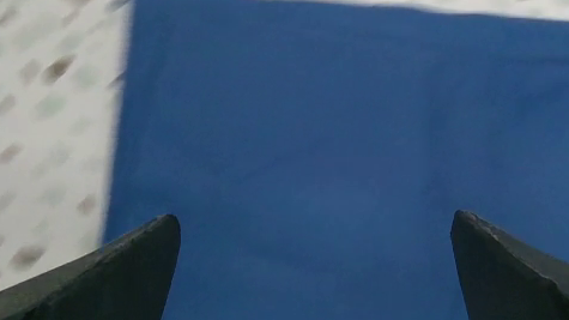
What's the fingertip-to-target distance if the target is the blue cloth located at (314, 138), in centimeters? Answer: About 19.4 centimetres
